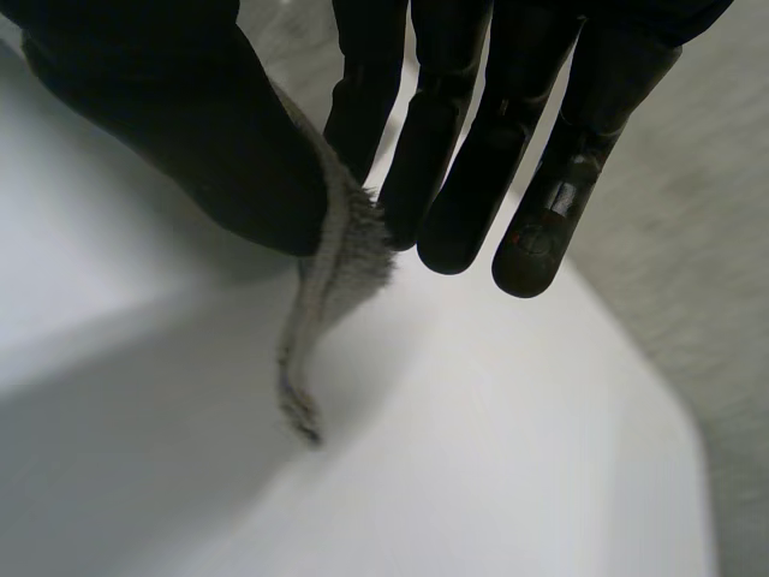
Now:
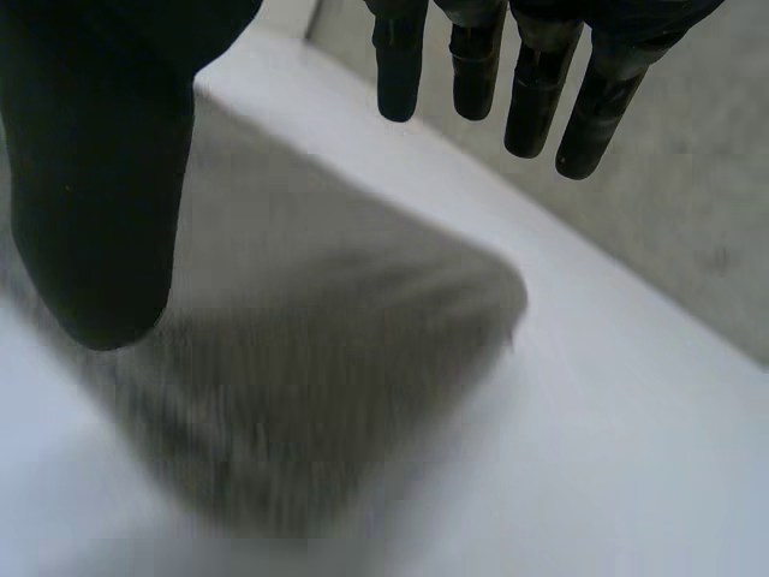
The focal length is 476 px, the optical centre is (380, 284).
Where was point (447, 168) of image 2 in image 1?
out of view
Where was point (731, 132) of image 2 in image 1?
out of view
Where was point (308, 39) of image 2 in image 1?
out of view
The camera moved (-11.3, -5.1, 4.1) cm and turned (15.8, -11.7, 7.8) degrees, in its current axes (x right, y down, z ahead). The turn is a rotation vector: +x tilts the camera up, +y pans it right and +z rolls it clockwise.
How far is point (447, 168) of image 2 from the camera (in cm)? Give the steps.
In image 1: out of view, so can't triangulate
Depth by eye: about 62.2 cm
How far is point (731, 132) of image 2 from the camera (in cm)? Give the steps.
In image 1: out of view, so can't triangulate
Depth by eye: about 52.7 cm
